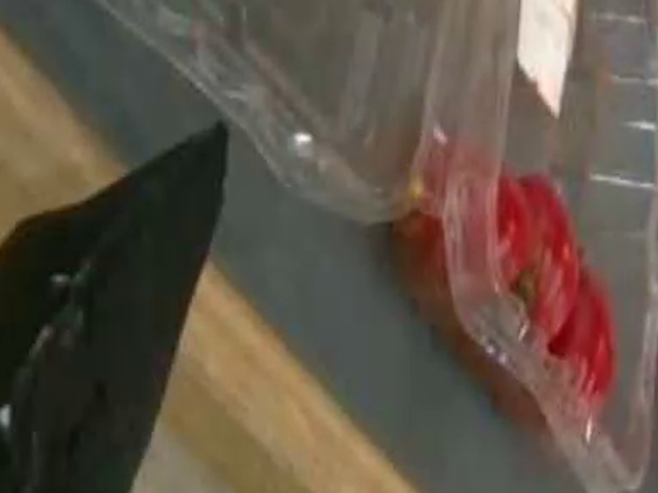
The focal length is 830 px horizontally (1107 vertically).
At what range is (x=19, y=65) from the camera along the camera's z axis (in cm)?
11.0

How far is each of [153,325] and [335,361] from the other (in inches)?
1.94

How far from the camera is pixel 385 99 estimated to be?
6.66 inches

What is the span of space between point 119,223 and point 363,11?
3.18 inches

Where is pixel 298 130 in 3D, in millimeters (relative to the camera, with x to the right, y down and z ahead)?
(-5, -16, 148)

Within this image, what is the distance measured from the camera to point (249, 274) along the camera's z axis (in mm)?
138

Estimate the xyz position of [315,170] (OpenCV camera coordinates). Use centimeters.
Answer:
(-0.2, -1.0, 15.1)

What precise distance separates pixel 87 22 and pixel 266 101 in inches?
1.33

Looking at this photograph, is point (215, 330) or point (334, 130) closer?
point (215, 330)

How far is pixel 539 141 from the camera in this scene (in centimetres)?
21.7

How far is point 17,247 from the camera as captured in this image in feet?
0.33

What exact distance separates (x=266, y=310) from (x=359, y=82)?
4.3cm

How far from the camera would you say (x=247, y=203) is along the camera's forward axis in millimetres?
141

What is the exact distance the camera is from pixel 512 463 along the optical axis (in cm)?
20.0

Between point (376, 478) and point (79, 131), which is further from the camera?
point (376, 478)

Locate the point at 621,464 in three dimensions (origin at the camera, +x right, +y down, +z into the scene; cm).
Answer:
(7.1, 4.0, 19.3)

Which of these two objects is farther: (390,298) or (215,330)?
(390,298)

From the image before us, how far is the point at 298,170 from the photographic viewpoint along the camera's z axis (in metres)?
0.15

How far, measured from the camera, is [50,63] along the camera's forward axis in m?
0.11

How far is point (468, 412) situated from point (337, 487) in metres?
0.04

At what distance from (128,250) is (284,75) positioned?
54 mm
